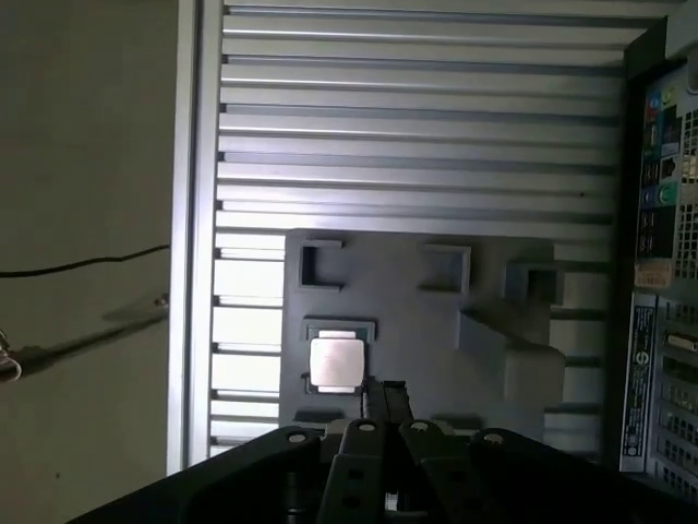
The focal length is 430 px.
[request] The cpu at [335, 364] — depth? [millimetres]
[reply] From the viewpoint of this photo, the cpu at [335, 364] is 336mm away.
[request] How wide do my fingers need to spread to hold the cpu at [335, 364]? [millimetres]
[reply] The true width of the cpu at [335, 364] is 42mm.
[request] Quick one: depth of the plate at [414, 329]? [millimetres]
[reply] The picture puts the plate at [414, 329] at a depth of 350mm.
